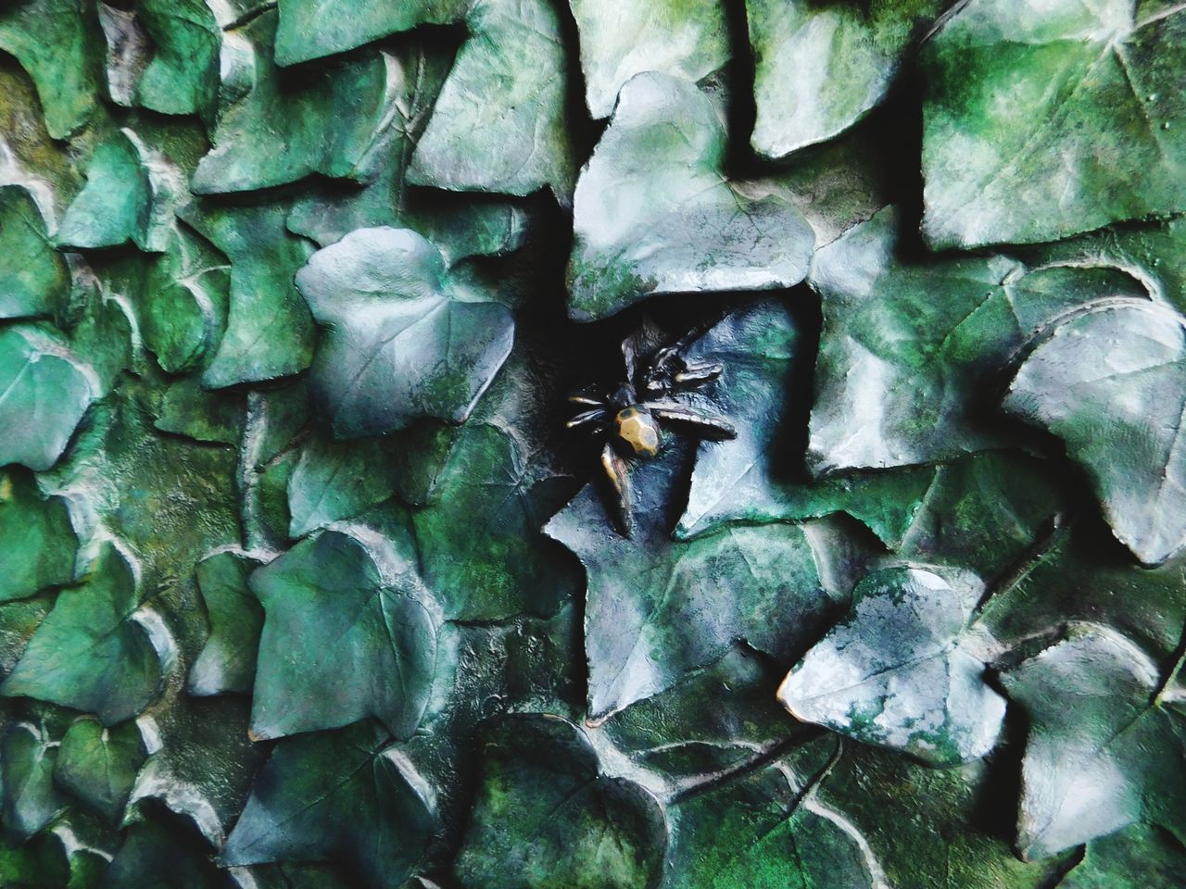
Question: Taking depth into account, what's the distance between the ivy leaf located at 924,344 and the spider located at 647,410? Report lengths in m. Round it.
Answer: 0.07 metres

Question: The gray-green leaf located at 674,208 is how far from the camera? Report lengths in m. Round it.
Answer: 0.33 metres

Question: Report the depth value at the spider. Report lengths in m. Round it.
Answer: 0.34 metres

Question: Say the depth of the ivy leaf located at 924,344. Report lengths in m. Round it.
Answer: 0.32 metres

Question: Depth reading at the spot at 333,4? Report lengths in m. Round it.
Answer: 0.36 metres

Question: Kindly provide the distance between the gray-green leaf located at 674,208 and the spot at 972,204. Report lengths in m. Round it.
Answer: 0.07 metres

